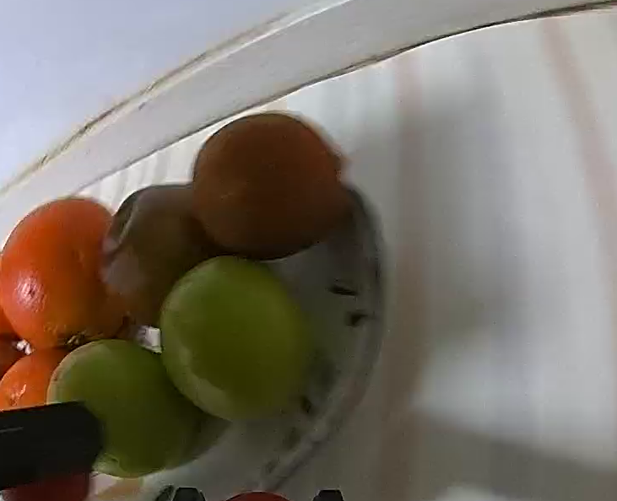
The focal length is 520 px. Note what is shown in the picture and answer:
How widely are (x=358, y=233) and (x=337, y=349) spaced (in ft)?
0.136

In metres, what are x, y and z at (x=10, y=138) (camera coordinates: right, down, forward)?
(-0.239, -0.105, 0.378)

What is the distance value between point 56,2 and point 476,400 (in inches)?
12.23

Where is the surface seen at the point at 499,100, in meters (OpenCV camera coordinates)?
(0.086, -0.072, 0.223)

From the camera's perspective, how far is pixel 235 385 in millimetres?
157

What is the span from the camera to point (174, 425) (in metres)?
0.177

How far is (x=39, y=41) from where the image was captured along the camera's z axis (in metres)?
0.297

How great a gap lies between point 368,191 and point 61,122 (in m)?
0.260

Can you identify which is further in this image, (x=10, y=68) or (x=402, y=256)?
(x=10, y=68)

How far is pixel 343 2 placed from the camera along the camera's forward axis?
0.855ft

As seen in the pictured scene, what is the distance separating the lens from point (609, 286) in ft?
0.508

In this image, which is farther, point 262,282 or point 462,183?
point 462,183

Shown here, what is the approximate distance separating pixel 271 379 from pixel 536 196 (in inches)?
4.76

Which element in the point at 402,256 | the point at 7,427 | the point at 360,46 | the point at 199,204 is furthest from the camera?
the point at 360,46

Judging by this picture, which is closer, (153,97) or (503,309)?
(503,309)

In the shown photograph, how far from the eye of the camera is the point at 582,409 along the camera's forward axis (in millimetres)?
139

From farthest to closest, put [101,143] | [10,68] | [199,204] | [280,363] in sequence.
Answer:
[101,143], [10,68], [199,204], [280,363]

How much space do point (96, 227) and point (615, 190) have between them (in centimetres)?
22.8

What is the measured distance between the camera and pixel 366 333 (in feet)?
0.538

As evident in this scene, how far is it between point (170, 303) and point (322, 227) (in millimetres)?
58

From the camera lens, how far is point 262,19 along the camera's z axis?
28.6cm

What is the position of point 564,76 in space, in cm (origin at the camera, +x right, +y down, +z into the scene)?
(11.6, -8.5, 21.0)

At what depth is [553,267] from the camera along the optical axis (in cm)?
17.0
